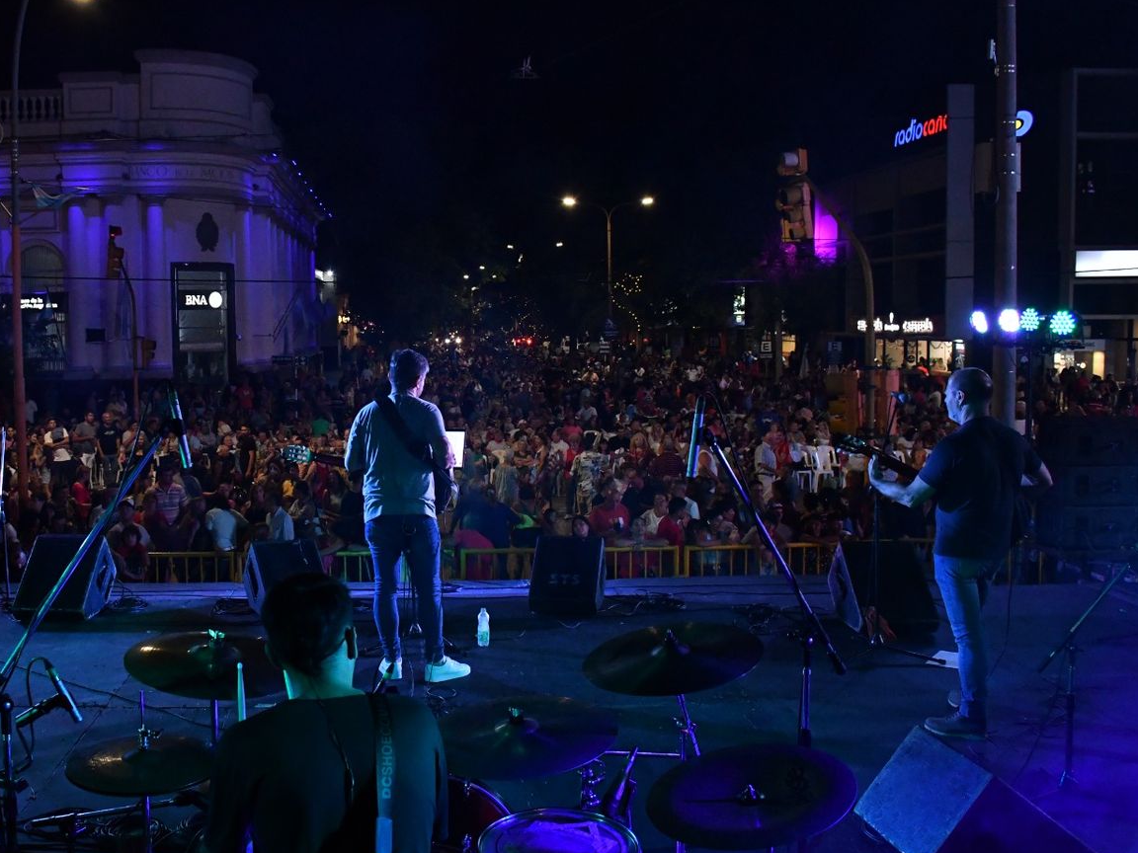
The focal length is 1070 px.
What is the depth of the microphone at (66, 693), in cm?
509.4
